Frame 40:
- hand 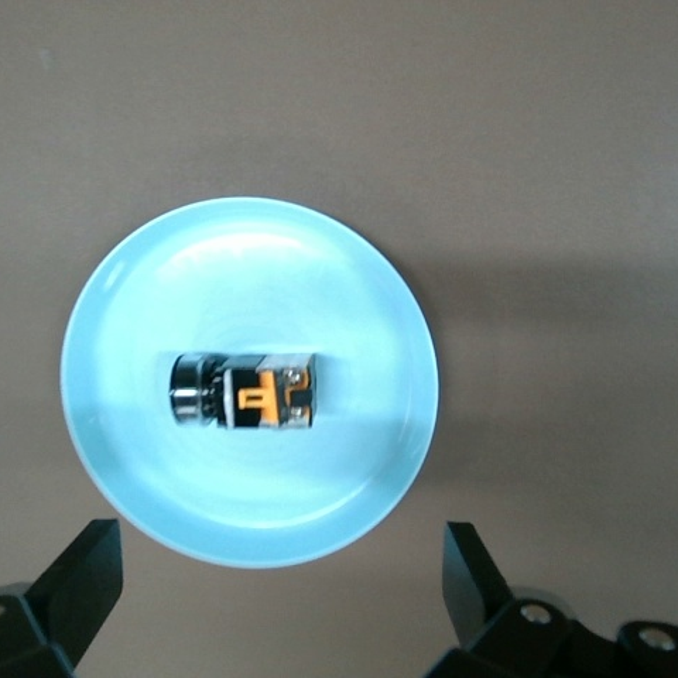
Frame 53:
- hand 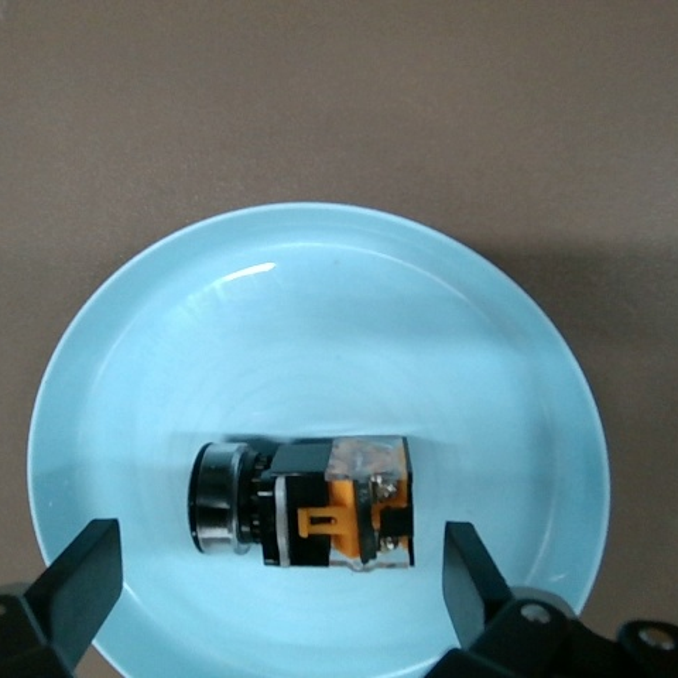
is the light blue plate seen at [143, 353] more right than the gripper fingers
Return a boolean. False
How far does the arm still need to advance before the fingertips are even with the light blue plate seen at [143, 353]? Something like 2.3 centimeters.
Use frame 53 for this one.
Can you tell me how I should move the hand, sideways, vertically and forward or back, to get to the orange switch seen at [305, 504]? It needs 0.7 centimeters to the right, 1.7 centimeters up and 0.6 centimeters back.
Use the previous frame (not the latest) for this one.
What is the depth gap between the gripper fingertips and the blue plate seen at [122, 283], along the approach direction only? Looks like 11.0 centimeters.
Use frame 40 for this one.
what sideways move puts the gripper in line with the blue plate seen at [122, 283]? 8.5 centimeters to the left, more or less.
